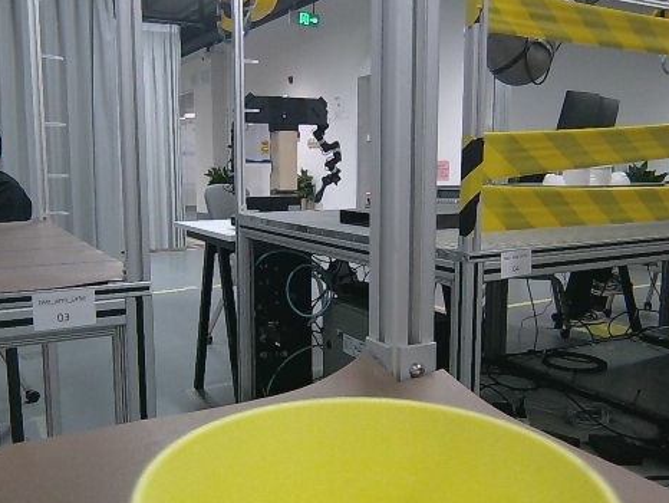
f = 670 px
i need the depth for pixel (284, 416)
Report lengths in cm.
16.7 cm
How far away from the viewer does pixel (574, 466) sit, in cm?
14.4 cm
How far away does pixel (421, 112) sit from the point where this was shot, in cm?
48.6 cm
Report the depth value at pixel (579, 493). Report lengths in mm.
145 mm
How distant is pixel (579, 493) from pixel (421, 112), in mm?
374 mm
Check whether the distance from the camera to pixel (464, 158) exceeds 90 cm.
yes
